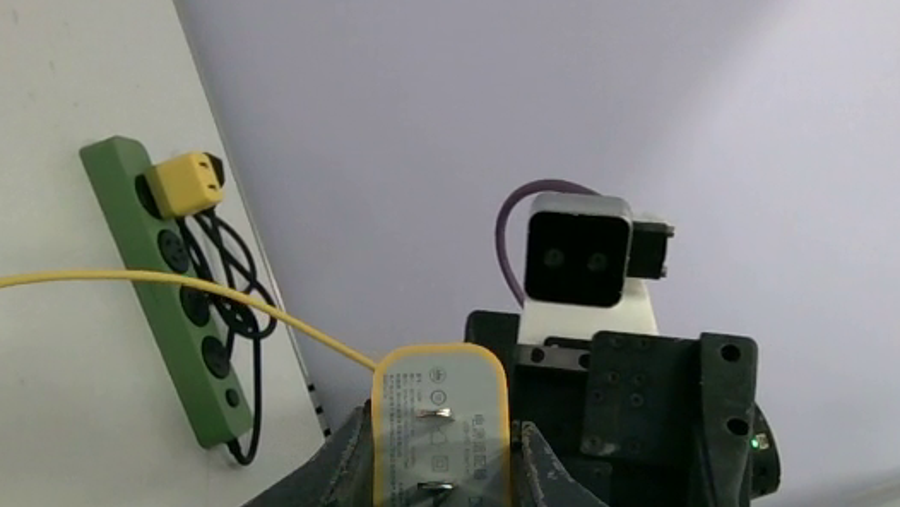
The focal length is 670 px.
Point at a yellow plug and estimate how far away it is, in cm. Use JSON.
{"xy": [187, 182], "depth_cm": 51.1}
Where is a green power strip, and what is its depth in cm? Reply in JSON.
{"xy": [115, 161], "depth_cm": 49.8}
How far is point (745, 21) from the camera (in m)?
0.778
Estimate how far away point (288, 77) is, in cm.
83.1
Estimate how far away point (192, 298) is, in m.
0.534
